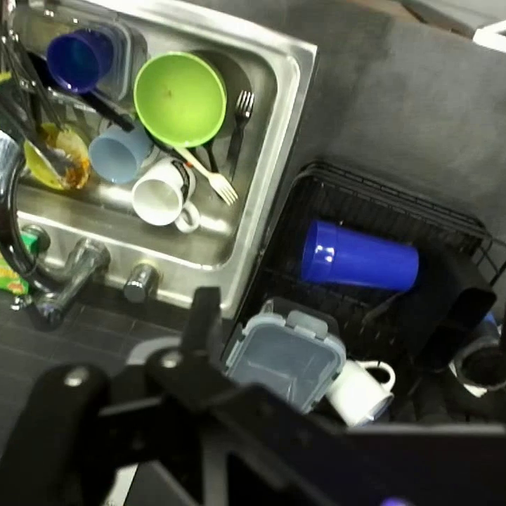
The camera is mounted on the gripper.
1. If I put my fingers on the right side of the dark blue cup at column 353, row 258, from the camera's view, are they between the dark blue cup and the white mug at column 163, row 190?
no
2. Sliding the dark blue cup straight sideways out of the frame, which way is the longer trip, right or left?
left
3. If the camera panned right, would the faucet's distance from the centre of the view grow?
yes
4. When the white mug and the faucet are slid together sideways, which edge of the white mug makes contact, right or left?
left
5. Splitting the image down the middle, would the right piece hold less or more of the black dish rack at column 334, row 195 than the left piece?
more
